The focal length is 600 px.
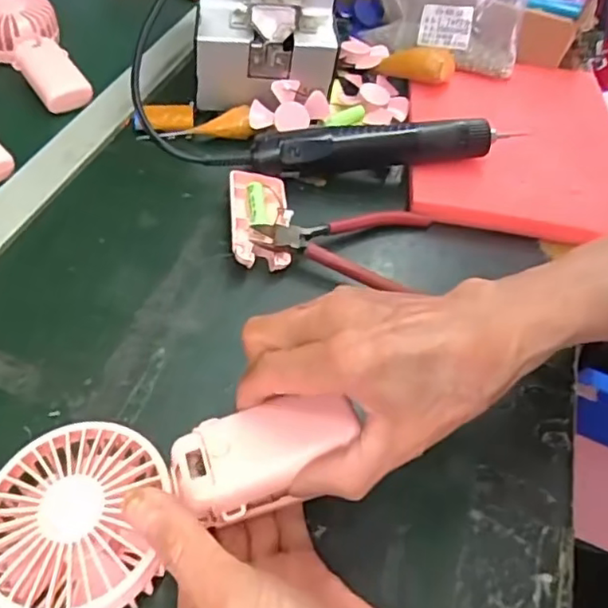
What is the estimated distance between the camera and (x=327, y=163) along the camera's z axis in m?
0.488

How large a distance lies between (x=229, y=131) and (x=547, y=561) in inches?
15.05

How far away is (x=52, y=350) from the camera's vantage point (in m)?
0.378

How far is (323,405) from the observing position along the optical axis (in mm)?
312

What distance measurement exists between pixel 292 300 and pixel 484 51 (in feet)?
1.114

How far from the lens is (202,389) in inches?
15.18

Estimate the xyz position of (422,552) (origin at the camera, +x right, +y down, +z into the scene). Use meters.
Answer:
(0.061, 0.129, 0.345)

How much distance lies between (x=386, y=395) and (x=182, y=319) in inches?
7.03

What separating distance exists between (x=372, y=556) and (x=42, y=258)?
283 millimetres

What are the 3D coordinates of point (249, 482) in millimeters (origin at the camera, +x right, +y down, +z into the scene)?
(-27, 83, 299)

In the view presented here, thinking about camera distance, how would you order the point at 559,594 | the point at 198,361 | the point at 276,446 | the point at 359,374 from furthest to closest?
the point at 198,361 → the point at 559,594 → the point at 276,446 → the point at 359,374

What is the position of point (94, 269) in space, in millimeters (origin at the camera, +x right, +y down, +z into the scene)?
(-149, -25, 419)

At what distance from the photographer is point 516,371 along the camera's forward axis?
29.5 centimetres

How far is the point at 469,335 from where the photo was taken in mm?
291

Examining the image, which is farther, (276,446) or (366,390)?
(276,446)

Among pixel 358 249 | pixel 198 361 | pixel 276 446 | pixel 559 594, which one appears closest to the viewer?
pixel 276 446

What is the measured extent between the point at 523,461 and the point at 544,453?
1.6 cm

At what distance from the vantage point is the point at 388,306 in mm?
301

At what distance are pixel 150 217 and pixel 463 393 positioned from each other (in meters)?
0.280

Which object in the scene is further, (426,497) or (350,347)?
(426,497)

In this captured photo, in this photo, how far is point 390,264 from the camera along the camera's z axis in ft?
1.543

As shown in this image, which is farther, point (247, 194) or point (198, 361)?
point (247, 194)

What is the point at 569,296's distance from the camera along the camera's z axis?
0.329 m
